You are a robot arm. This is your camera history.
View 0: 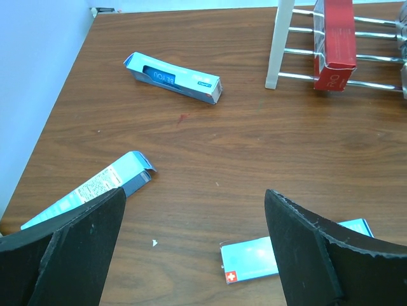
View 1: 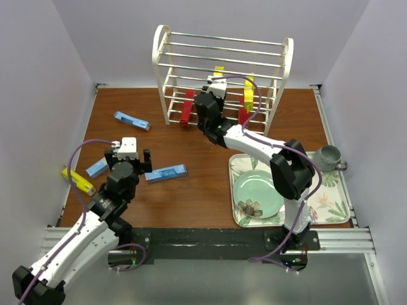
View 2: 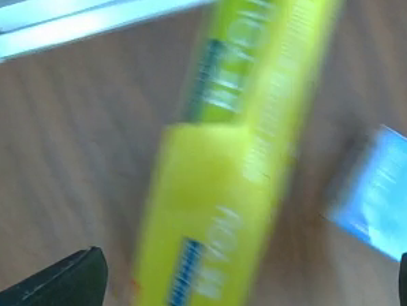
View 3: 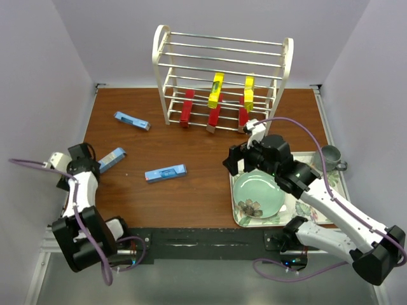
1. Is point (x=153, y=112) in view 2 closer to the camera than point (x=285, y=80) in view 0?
yes
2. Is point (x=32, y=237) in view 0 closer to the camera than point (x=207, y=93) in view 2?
yes
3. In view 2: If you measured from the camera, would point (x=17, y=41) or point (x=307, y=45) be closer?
point (x=307, y=45)
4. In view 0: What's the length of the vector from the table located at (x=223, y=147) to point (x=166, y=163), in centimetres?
8.6 centimetres
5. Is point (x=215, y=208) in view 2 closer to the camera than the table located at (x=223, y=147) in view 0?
yes
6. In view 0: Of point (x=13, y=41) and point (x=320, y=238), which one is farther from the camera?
point (x=13, y=41)
